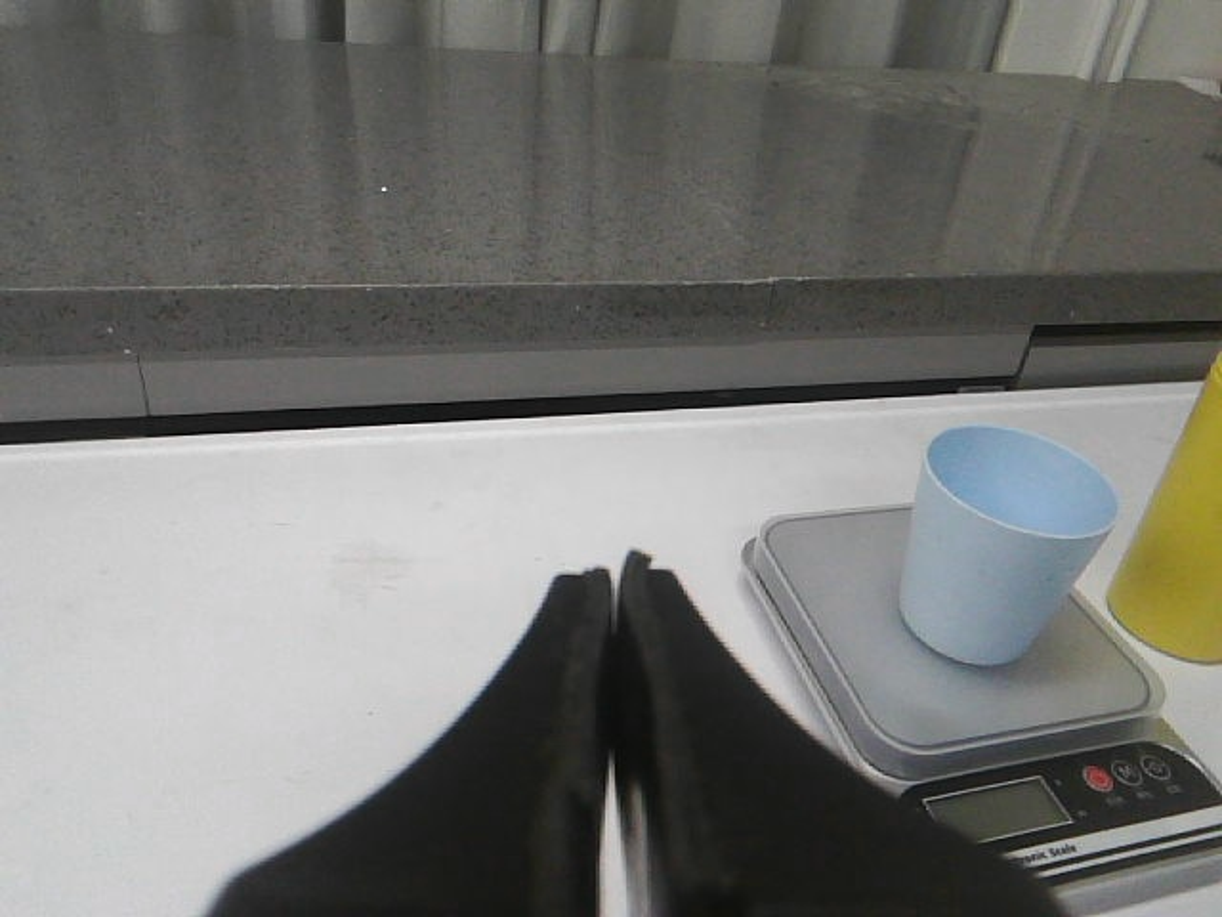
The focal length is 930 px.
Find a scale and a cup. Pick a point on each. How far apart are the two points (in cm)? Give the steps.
Scale: pixel (1045, 755), depth ≈ 38.5 cm
Cup: pixel (1016, 545), depth ≈ 35.7 cm
Gap across the image ≈ 9.2 cm
Depth gap = 38.5 - 35.7 = 2.8 cm
Distance = √(gap across the image² + depth gap²) = √(9.2² + 2.8²) = 9.6 cm
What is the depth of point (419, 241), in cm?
58.6
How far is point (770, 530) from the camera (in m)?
0.476
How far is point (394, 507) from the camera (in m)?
0.518
